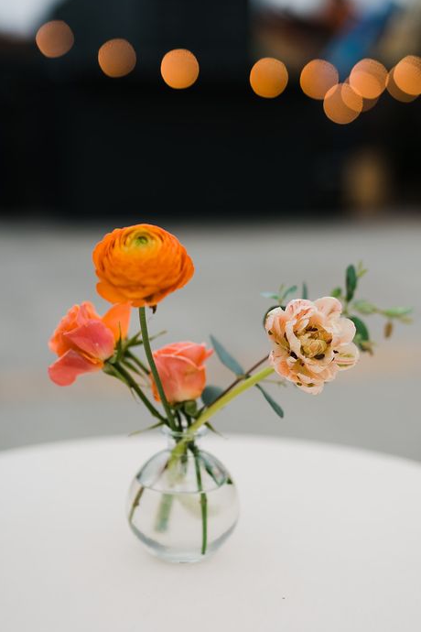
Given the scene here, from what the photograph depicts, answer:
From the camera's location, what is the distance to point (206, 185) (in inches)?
212

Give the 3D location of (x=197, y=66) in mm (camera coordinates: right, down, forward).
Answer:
(-82, -1539, 4942)

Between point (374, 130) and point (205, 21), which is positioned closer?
point (205, 21)

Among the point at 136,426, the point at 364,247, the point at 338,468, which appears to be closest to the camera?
the point at 338,468

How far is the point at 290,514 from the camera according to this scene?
0.70m

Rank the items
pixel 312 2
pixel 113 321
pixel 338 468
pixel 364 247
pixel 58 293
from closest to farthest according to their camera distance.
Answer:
1. pixel 113 321
2. pixel 338 468
3. pixel 58 293
4. pixel 364 247
5. pixel 312 2

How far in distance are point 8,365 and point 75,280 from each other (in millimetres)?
1221

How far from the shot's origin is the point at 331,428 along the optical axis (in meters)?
2.00

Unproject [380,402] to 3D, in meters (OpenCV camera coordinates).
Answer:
(0.46, 0.24, 2.19)

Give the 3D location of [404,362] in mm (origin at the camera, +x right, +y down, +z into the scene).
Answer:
(604, 144, 2498)

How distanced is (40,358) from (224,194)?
10.4 ft

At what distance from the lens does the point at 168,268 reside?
0.51 m

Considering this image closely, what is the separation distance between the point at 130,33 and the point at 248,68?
2.47 feet

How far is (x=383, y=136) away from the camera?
6.43 metres

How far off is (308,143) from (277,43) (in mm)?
694

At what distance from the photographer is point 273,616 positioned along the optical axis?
21.6 inches

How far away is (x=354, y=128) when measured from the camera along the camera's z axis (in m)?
6.07

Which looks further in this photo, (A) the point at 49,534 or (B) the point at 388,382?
(B) the point at 388,382

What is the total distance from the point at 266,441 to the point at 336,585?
0.30m

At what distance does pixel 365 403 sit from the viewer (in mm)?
2180

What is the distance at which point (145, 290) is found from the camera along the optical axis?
1.67 feet

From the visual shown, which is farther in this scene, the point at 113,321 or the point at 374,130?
the point at 374,130

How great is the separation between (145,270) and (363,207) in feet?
19.3
